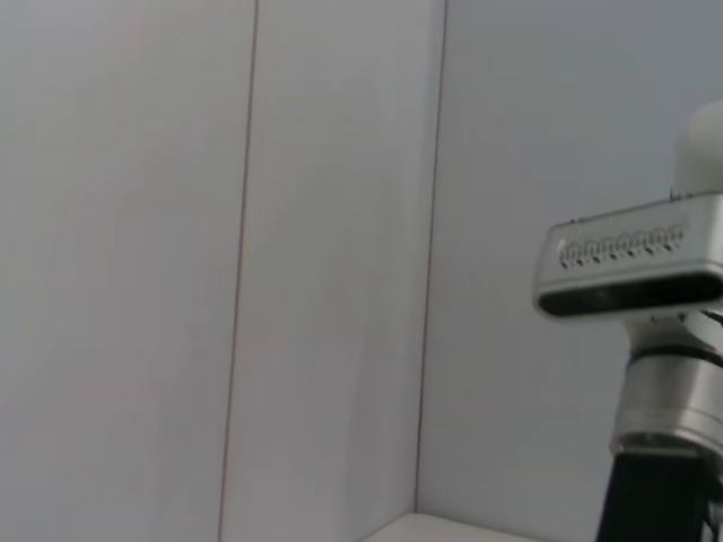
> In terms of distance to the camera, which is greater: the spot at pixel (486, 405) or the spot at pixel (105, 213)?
spot at pixel (486, 405)
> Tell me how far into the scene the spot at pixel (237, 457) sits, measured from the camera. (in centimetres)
50.7
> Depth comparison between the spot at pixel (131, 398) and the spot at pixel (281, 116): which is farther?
spot at pixel (281, 116)
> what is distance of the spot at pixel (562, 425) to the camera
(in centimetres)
75.1
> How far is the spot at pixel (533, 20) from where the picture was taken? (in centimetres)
77.4
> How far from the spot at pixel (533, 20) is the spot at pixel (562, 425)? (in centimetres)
44.8
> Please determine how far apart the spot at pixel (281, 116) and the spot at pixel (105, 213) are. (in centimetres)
19.2
